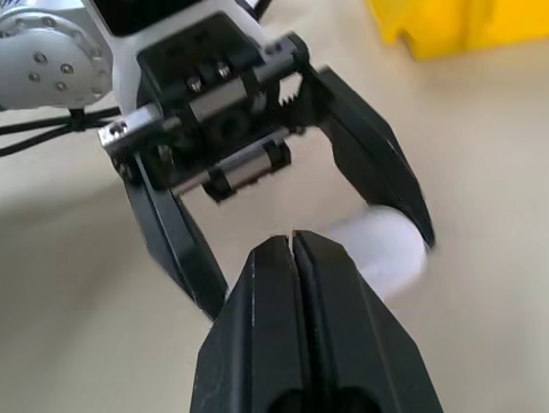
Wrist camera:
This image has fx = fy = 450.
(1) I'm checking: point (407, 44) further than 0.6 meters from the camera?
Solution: Nope.
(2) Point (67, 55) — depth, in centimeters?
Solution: 21.8 centimeters.
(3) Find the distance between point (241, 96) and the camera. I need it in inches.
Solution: 6.0 inches.
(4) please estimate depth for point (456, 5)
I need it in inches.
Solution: 11.3 inches.
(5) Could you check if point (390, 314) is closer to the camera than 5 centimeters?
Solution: Nope.
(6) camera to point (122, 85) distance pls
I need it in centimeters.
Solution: 16.6 centimeters.
